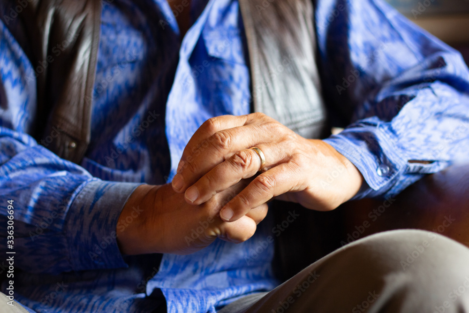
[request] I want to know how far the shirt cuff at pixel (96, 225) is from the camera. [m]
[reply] approximately 0.493 m
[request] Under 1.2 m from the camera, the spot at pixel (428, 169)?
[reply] yes
